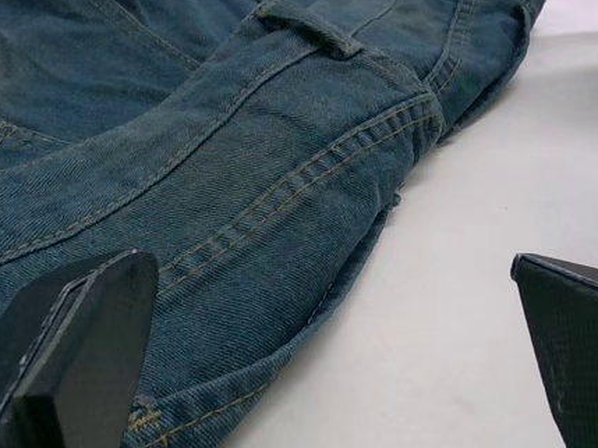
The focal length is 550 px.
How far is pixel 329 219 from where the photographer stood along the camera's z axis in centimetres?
21.9

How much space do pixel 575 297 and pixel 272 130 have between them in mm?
177

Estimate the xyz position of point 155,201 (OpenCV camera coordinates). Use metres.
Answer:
(-0.056, -0.009, 0.214)

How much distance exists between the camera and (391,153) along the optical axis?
251mm

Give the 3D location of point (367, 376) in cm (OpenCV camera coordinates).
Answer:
(2.3, 5.2, 18.7)

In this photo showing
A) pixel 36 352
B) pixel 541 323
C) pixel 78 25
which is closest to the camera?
pixel 36 352

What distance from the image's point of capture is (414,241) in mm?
236

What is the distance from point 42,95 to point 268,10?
4.81 inches

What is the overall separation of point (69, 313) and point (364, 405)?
0.429 ft

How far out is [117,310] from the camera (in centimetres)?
7.9

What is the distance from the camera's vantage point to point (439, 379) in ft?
0.618

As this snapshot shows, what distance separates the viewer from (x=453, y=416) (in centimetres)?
17.9

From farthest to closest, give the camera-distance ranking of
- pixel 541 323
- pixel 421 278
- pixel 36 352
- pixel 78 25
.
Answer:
pixel 78 25 > pixel 421 278 > pixel 541 323 > pixel 36 352

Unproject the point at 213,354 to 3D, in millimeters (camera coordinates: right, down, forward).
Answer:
(-27, 41, 172)

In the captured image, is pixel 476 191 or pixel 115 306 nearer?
pixel 115 306

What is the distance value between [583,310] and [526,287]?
18 millimetres

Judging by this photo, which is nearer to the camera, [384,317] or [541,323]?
[541,323]

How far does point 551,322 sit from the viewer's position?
8.8 cm

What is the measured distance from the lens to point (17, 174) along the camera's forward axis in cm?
22.0

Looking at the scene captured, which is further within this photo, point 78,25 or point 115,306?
point 78,25

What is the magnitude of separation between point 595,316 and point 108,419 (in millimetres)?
69

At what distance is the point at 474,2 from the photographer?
0.366 metres
